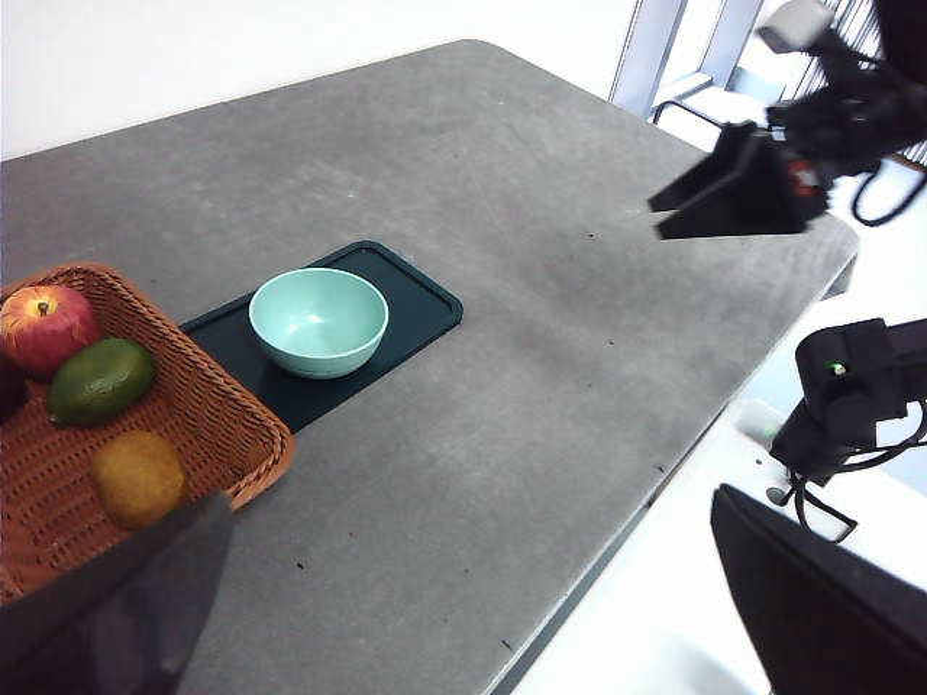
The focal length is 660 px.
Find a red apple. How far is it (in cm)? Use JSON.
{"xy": [44, 326], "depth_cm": 50.1}
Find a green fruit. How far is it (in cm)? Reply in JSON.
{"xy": [97, 381], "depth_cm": 49.6}
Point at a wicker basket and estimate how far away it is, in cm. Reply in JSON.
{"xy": [217, 420], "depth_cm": 51.4}
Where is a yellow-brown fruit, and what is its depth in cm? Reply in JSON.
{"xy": [138, 478], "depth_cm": 44.7}
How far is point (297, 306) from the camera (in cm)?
63.2
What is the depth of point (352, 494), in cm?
52.8
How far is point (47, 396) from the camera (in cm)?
49.5
